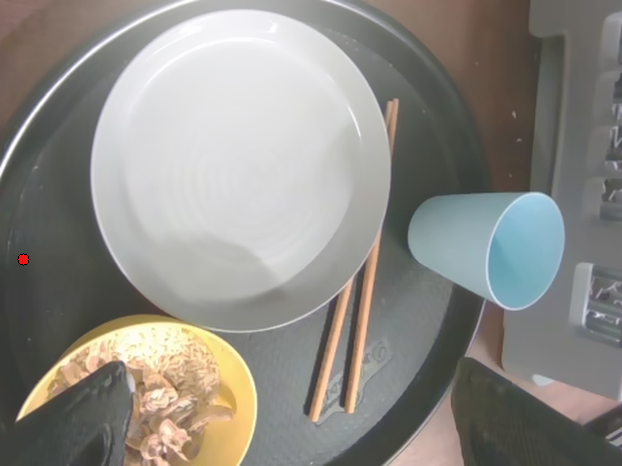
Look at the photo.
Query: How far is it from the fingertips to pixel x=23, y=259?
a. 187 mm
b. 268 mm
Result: a
